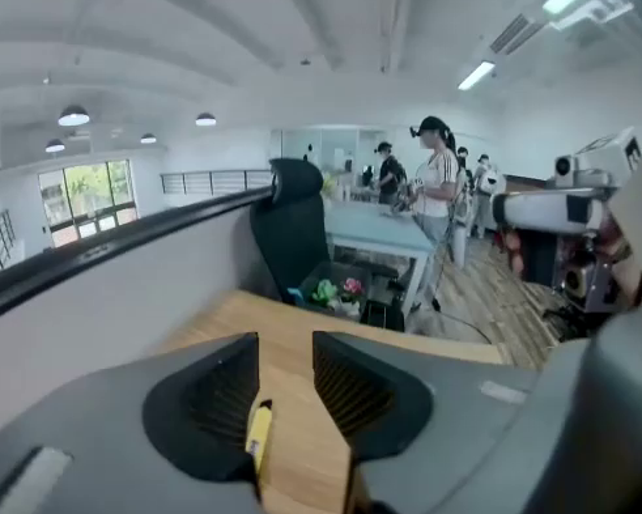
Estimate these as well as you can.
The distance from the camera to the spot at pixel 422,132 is 1.32 meters.
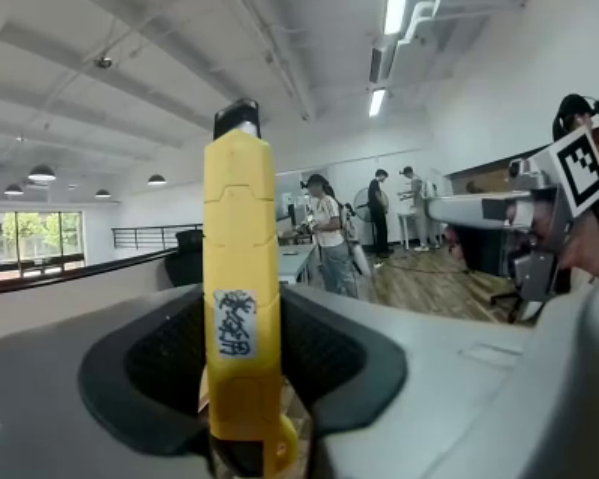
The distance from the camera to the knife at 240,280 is 0.10 meters.
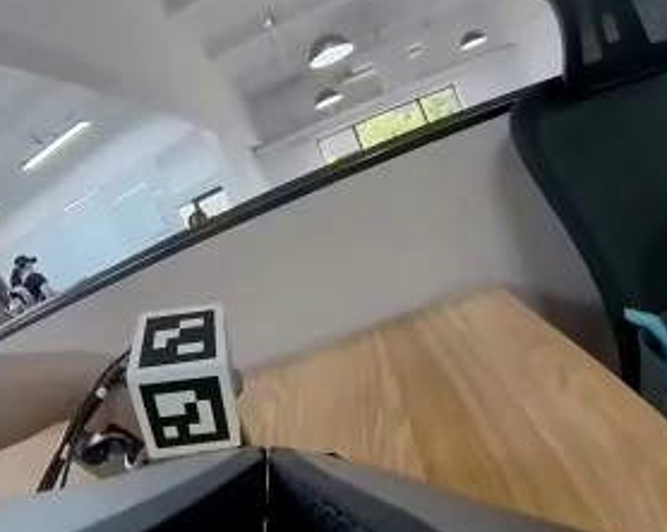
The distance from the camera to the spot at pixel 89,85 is 1.89 meters.
